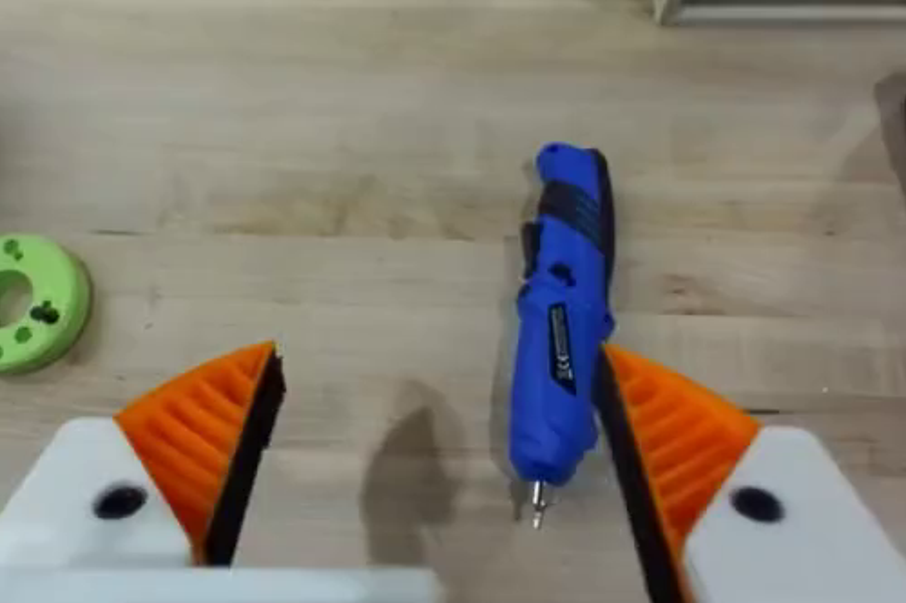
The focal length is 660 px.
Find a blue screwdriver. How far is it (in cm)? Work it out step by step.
Location: (568, 238)
Opposite edges: (555, 485), (575, 147)
Span in pixels = √((575 - 555)² + (485 - 147)²) = 339 px
True span ≈ 20.0 cm
Depth = focal length × true span / span in pixels = 660 × 20.0 / 339 = 38.9 cm
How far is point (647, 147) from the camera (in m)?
0.440
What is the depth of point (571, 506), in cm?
37.8
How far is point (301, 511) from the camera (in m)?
0.383
